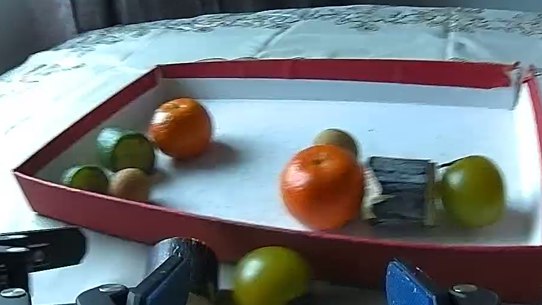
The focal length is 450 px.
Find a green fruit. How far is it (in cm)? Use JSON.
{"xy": [271, 284], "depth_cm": 16.5}
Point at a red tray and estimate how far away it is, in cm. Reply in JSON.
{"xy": [412, 248], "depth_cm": 16.2}
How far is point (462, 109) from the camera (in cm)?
31.2
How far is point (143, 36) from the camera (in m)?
0.657
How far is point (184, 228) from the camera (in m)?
0.205
